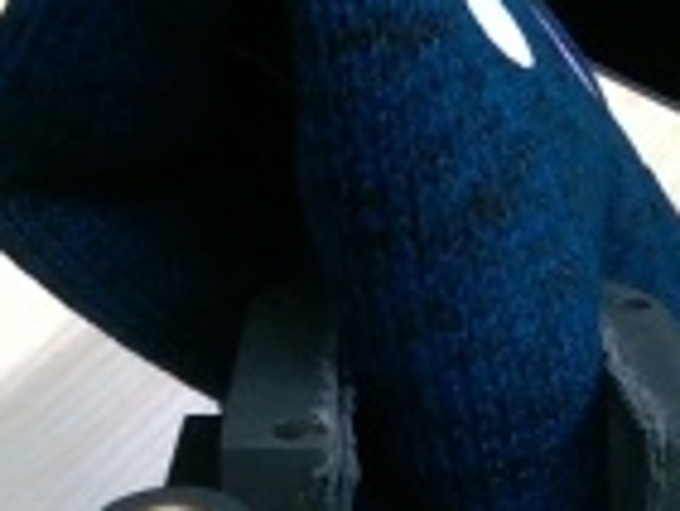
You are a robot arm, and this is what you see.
Prompt: What is the distance between the camera and the spot at <171, 441>?
Response: roughly 35 centimetres

Prompt: i need the depth for the spot at <465, 320>
Response: roughly 8 centimetres

Prompt: Checking: how far is the spot at <518, 445> from my camera right now?
Response: roughly 9 centimetres

Prompt: How do the spot at <21, 301> and the spot at <282, 349> compare, which is closer to the camera?
Response: the spot at <282, 349>

Prompt: The spot at <325, 118> is how far from the camera?
Response: roughly 9 centimetres

